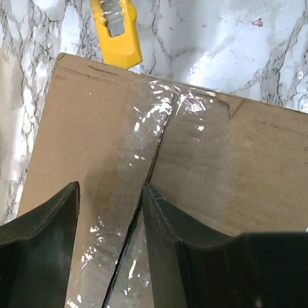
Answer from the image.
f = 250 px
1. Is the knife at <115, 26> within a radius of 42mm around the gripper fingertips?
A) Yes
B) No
B)
